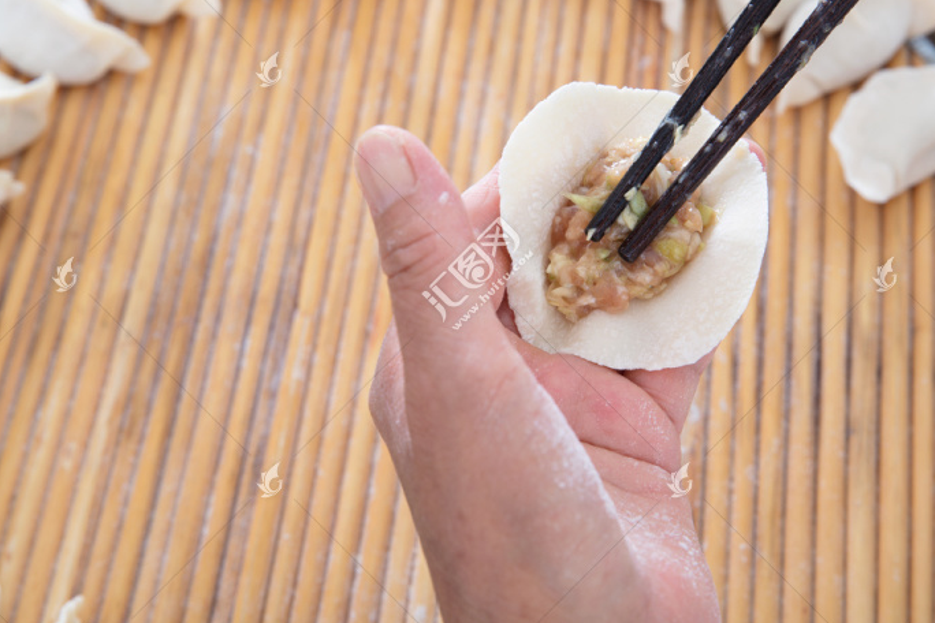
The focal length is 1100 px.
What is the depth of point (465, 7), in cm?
40.0
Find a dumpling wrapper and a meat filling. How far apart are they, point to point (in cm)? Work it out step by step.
Dumpling wrapper: pixel (688, 290), depth ≈ 29.2 cm
Meat filling: pixel (600, 260), depth ≈ 29.0 cm
Gap in the image plane ≈ 2.5 cm
Depth gap = 29.2 − 29.0 = 0.2 cm
Distance = √(gap in the image plane² + depth gap²) = √(2.5² + 0.2²) = 2.5 cm
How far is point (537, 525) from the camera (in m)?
0.246
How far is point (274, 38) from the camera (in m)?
0.396
